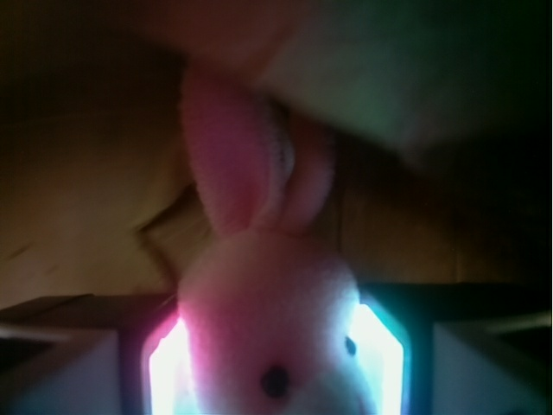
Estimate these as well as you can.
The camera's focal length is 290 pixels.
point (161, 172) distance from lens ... 81 millimeters
